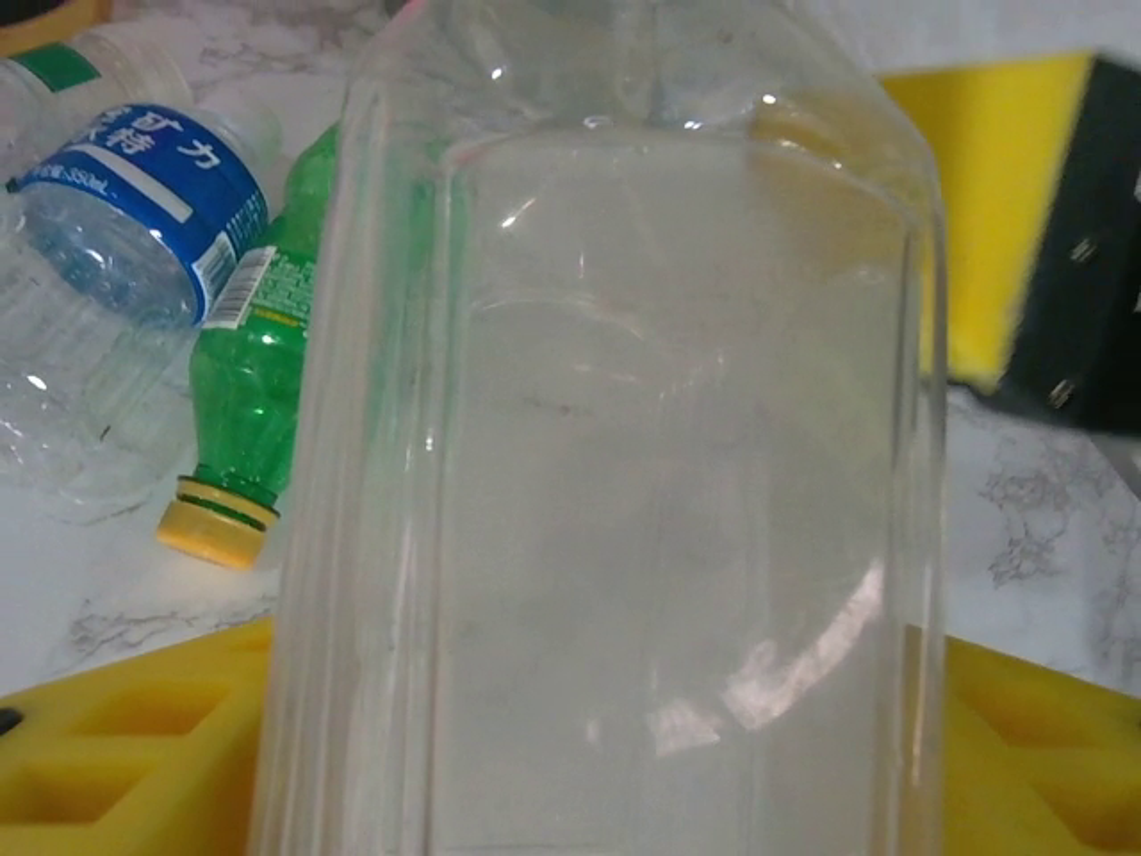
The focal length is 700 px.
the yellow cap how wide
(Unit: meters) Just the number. 0.029
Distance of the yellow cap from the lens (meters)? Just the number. 0.207
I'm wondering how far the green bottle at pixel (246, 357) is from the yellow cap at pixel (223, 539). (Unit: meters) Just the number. 0.055
